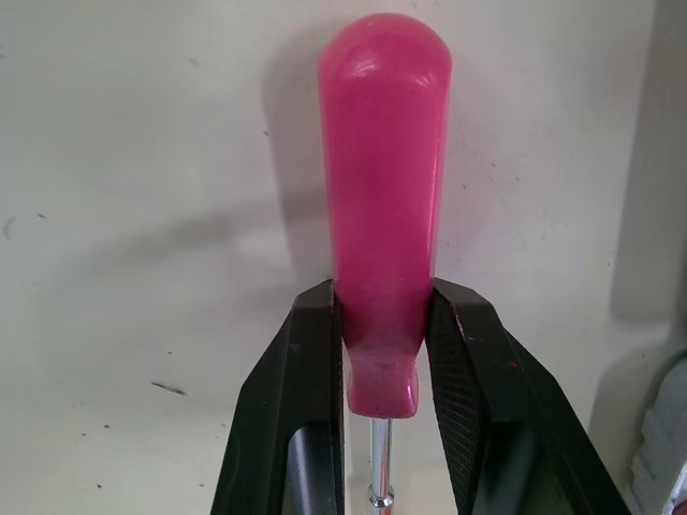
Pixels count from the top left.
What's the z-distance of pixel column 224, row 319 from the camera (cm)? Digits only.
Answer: 10.7
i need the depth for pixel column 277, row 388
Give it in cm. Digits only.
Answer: 6.4
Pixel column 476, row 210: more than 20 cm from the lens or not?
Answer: No.
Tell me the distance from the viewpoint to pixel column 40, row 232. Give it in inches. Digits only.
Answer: 3.7
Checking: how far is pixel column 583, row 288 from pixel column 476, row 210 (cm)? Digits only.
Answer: 3.7
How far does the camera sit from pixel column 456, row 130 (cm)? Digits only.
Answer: 8.7
